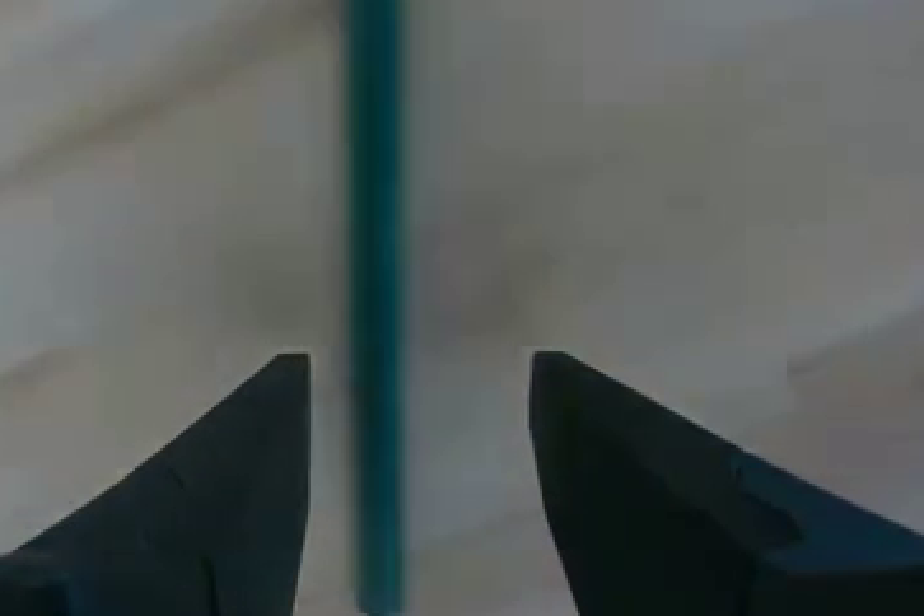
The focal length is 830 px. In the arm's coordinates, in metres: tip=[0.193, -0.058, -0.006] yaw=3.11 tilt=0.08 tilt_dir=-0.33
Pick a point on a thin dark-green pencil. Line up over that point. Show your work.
Thin dark-green pencil: at (370, 159)
Where the gripper would land: (419, 339)
Offset right in the image ≈ -0.008 m
Offset up in the image ≈ 0.027 m
Image right, in the arm's axes = (cos(yaw), sin(yaw)) = (cos(3.11), sin(3.11)) = (-1.000, 0.032)
Image up, in the arm's axes = (-sin(yaw), cos(yaw)) = (-0.032, -1.000)
Move = offset right × image right + offset up × image up = -0.008 × (-1.000, 0.032) + 0.027 × (-0.032, -1.000) = (0.007, -0.027) m
Goal = tip + move = (0.193, -0.058) + (0.007, -0.027) = (0.200, -0.085) m
Length of the move = √(0.007² + (-0.027)²) = 0.028 m
Lined up to begin with (within 0.02 m)? 0.028 ≥ 0.02, so no
